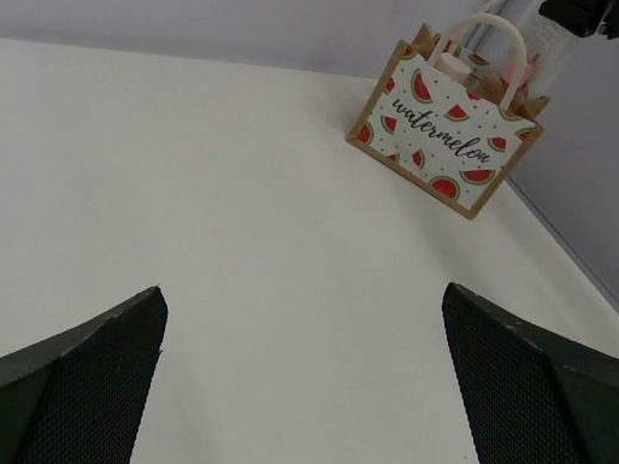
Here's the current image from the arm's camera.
### In this picture, how far from the camera is pixel (426, 345)?
1: 30.9 centimetres
2: 48.6 centimetres
2

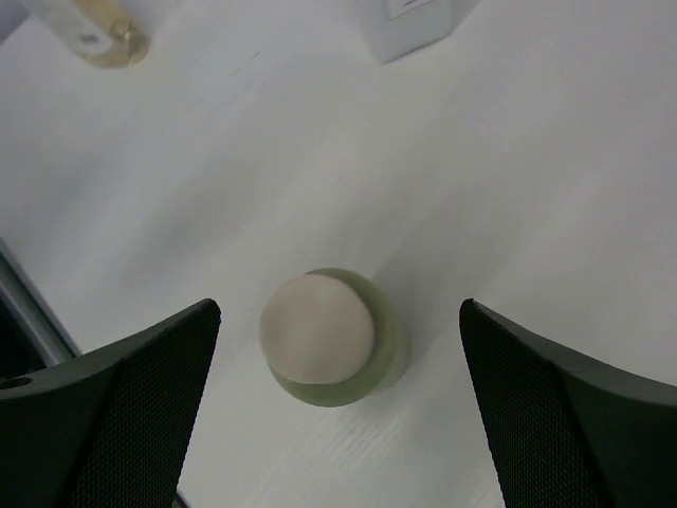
### In this picture, how far from the camera is pixel (628, 452)?
1: 8.7 centimetres
2: 4.4 centimetres
3: 6.2 centimetres
4: 3.2 centimetres
3

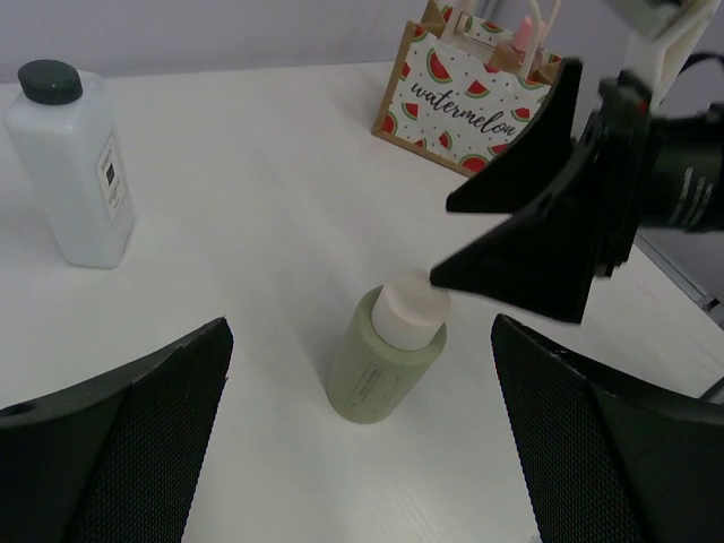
### In this picture, how far from the camera is pixel (89, 100)?
1: 30.1 centimetres
2: 6.8 centimetres
3: 14.3 centimetres
4: 3.2 centimetres
1

